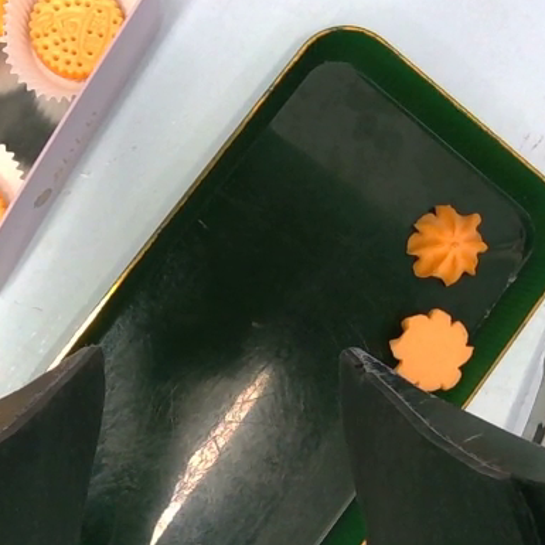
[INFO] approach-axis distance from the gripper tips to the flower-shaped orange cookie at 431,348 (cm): 8.0
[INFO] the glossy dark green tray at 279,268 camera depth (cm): 29.7
